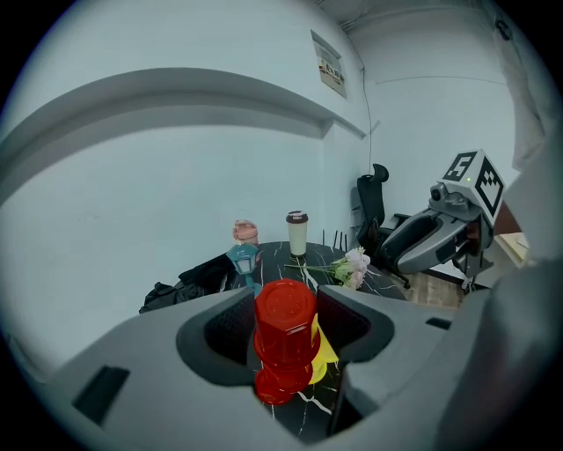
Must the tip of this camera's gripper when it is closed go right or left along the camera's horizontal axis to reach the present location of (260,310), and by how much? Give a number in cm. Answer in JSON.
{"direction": "left", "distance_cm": 2.7}

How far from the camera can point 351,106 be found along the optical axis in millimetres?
843

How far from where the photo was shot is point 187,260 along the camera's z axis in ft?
1.69

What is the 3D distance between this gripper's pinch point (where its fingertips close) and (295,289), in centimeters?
0.8

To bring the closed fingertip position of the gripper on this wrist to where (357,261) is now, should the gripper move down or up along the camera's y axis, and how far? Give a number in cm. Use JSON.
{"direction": "down", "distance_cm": 6.9}

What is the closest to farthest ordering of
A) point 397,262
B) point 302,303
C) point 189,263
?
1. point 302,303
2. point 397,262
3. point 189,263

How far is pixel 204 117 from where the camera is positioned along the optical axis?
1.404ft

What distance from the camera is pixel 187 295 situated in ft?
1.03

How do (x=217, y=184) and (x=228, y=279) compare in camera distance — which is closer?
(x=228, y=279)

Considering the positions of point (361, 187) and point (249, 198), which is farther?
point (361, 187)

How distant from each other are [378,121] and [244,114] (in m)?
1.41

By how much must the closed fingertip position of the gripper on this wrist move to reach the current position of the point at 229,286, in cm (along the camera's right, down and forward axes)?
(-19.7, 17.2, 31.0)

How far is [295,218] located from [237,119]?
0.55 m

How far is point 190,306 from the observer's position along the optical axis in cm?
6.3

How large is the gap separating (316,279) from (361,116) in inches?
58.79

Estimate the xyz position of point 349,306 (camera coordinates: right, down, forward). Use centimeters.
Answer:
(4.2, 5.3, 7.0)

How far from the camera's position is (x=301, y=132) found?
2.571 feet

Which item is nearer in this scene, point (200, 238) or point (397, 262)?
point (397, 262)

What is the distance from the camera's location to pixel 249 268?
32.5 centimetres

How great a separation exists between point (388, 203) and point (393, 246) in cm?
149.6

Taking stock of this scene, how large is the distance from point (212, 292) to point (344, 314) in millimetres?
445

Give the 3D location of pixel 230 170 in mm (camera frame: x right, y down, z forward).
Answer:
(-241, -242, 568)

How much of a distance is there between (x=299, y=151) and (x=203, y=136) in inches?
22.80

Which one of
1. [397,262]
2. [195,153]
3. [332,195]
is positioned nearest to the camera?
[397,262]

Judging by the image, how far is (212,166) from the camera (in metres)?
0.51

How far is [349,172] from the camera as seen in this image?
3.598 ft

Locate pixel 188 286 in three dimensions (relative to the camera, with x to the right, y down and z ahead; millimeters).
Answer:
(-299, 204, 345)
